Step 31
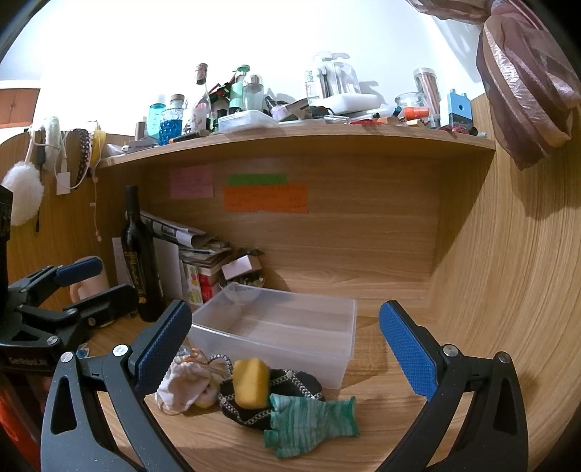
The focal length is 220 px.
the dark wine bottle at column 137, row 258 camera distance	34.4 centimeters
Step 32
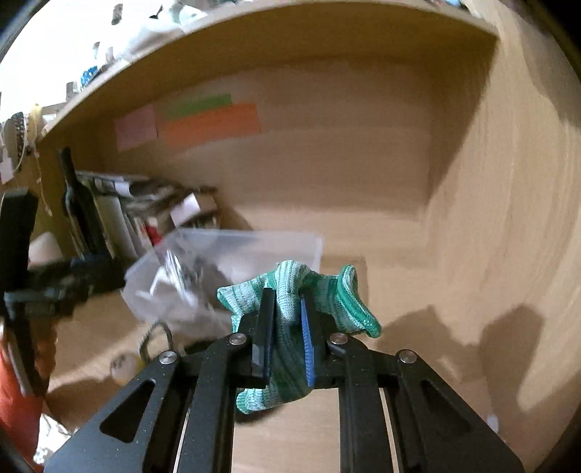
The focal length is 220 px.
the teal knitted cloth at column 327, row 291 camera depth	12.7 centimeters
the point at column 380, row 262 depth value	33.6 centimeters
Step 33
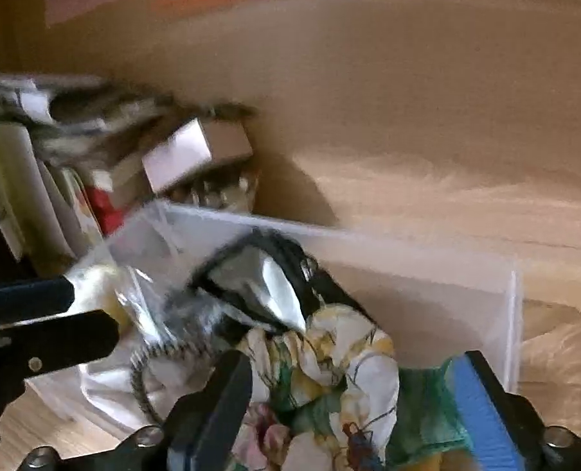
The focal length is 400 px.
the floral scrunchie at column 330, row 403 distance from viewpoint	14.1 centimeters
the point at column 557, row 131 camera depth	23.3 centimeters
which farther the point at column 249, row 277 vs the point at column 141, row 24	The point at column 141, row 24
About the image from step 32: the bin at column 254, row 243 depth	31.5 centimeters
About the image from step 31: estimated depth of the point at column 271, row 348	25.5 centimeters
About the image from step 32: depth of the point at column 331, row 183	36.9 centimeters
